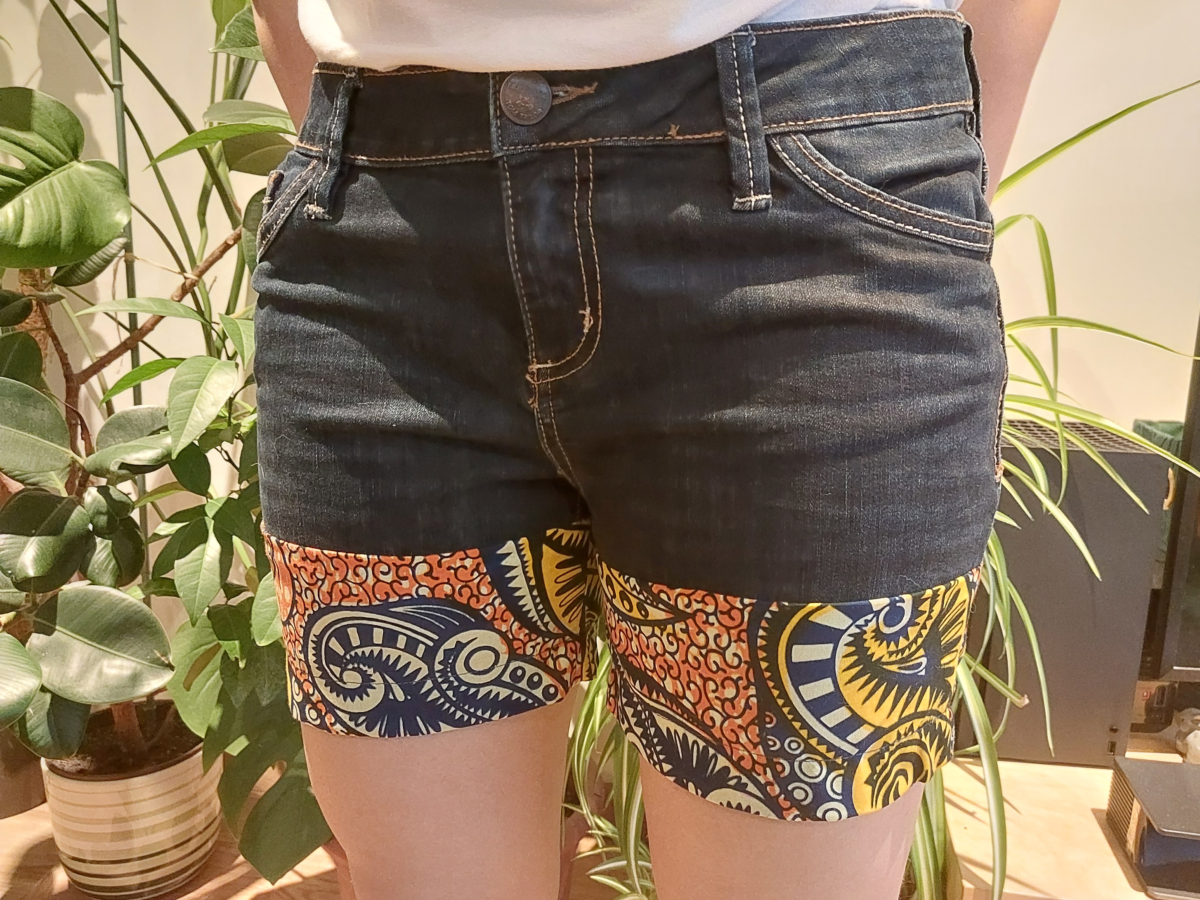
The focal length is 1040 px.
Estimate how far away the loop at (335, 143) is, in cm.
46.3
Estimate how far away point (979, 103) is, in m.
0.445
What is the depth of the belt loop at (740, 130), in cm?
39.4
